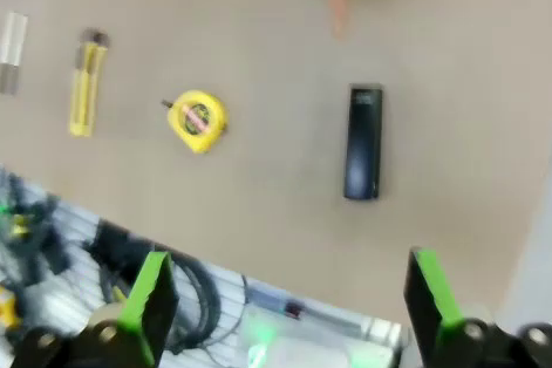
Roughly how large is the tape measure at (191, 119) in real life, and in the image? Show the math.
Real size ≈ 6.2 cm
Edge pixels: (177, 135), (214, 97)
Size in the image = √((214 - 177)² + (135 - 97)²) = 53 px
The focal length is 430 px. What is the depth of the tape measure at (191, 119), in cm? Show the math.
Depth = focal length · real size / size in the image = 430 · 6.2 / 53 = 50.3 cm
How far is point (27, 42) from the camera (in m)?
0.583
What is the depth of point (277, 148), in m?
0.469
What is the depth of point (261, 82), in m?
0.473
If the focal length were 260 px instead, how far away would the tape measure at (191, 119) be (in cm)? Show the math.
Depth = focal length · real size / size in the image = 260 · 6.2 / 53 = 30.4 cm
